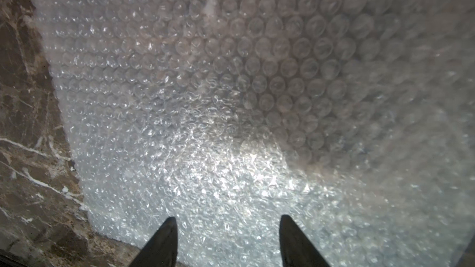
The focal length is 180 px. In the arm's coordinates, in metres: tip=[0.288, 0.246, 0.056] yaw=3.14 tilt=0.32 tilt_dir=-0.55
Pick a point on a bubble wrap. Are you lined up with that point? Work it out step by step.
Bubble wrap: pixel (262, 90)
Going straight down, the gripper lands at: (245, 176)
Error right in the picture ≈ 0.009 m
Error up in the picture ≈ 0.061 m
Picture right, in the arm's axes = (cos(yaw), sin(yaw)) = (cos(3.14), sin(3.14)) = (-1.000, 0.002)
Picture up, in the arm's axes = (-sin(yaw), cos(yaw)) = (-0.002, -1.000)
Move = error right · picture right + error up · picture up = 0.009 · (-1.000, 0.002) + 0.061 · (-0.002, -1.000) = (-0.009, -0.061) m
Goal = tip + move = (0.288, 0.246) + (-0.009, -0.061) = (0.279, 0.185) m
Distance to move = √((-0.009)² + (-0.061)²) = 0.062 m
Lined up (within 0.02 m)? 0.062 ≥ 0.02, so no
